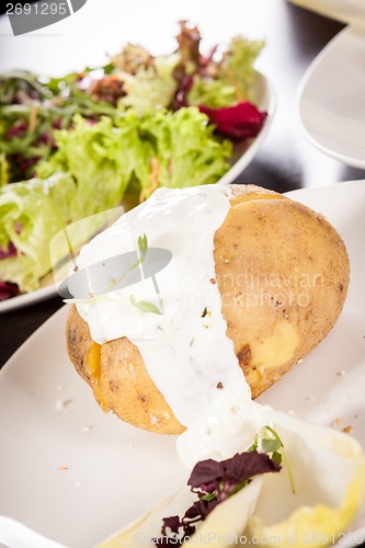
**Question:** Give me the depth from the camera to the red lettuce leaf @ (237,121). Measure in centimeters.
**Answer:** Around 62.0 cm.

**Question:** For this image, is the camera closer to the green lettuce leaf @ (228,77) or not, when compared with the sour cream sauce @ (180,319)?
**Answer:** No.

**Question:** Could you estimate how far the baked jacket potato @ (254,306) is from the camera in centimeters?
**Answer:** Around 44.7 cm.

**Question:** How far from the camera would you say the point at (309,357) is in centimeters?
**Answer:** Around 46.8 cm.

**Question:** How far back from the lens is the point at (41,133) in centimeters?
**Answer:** Around 69.8 cm.

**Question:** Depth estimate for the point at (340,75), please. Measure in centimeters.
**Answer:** Around 58.7 cm.

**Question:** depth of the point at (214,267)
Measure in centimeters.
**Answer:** Around 44.5 cm.

